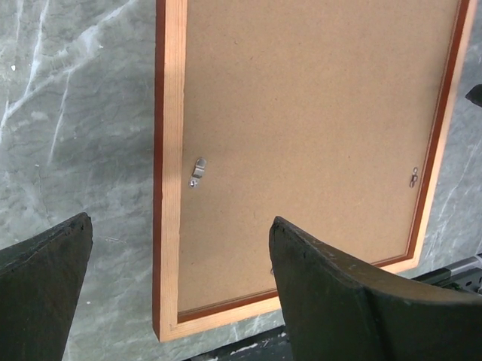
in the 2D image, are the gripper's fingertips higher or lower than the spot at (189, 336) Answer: higher
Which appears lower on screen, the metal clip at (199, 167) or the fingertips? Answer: the fingertips
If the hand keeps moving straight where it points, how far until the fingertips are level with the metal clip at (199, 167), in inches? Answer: approximately 3.4 in
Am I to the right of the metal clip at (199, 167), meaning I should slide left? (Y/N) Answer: N
